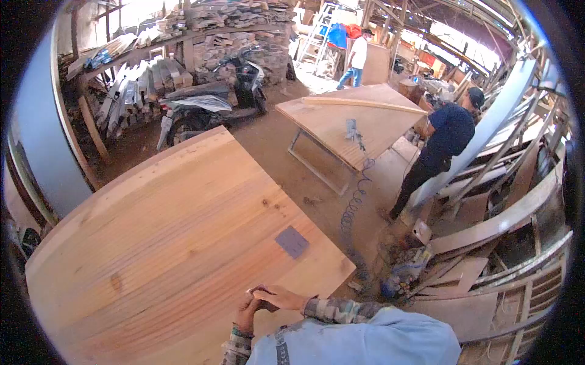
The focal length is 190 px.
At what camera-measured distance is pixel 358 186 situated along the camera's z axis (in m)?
1.78

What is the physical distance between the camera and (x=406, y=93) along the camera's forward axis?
3116 mm

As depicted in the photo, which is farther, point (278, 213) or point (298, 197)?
point (298, 197)

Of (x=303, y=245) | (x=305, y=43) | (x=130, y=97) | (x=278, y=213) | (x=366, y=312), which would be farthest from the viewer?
(x=305, y=43)

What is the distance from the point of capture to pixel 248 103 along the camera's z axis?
2201 millimetres

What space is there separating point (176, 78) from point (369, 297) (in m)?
3.14

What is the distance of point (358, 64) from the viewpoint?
118.39 inches

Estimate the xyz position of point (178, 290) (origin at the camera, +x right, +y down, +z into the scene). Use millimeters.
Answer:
(-424, 401, 517)

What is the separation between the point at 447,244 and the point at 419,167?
768mm

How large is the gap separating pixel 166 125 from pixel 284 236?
154.5 centimetres

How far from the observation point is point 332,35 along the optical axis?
330.0 cm

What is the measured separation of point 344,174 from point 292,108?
2.701 feet

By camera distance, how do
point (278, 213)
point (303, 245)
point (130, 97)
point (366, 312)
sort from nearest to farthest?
1. point (366, 312)
2. point (303, 245)
3. point (278, 213)
4. point (130, 97)

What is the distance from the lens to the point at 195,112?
5.246 ft

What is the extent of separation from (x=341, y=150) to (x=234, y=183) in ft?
2.47

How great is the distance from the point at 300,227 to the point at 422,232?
133.8 centimetres

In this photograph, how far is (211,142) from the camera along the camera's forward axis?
981mm

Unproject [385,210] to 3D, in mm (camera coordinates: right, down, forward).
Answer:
(920, 271, 1681)

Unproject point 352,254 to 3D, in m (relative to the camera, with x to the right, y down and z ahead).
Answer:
(0.539, 0.642, 1.552)

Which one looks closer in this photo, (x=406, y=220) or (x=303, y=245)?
(x=303, y=245)

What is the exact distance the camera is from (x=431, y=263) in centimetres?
110.1

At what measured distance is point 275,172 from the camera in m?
1.97

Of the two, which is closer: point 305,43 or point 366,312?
point 366,312
